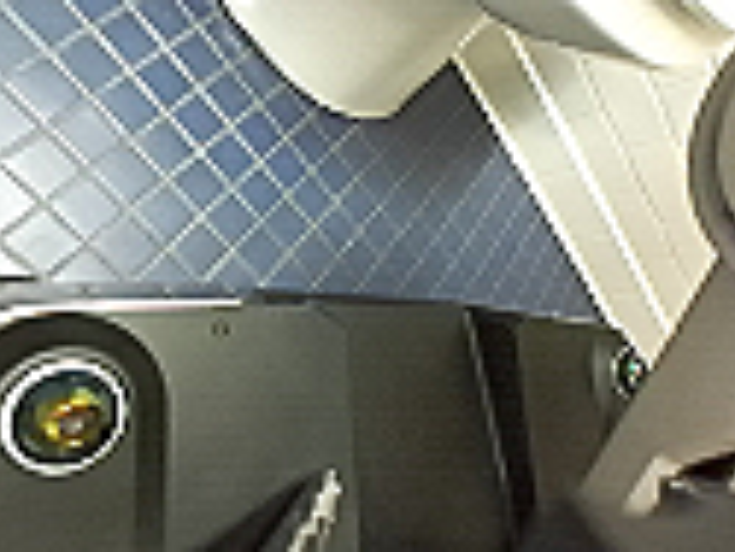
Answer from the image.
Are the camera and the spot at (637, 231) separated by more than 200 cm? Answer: no
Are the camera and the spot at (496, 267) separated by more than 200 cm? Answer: no
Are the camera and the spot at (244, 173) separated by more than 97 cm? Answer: no
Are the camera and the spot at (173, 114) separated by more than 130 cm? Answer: no
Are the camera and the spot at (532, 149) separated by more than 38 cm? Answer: yes
